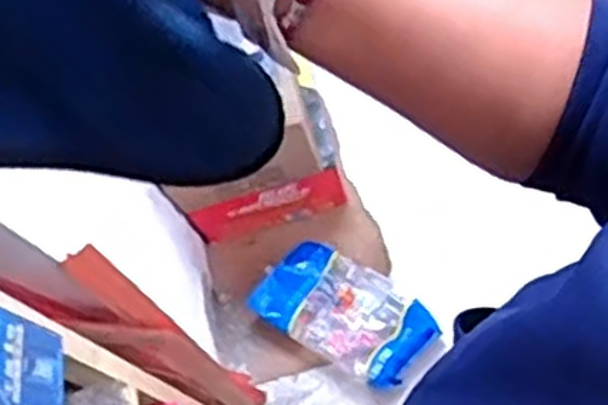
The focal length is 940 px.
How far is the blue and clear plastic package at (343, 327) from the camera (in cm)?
181.2
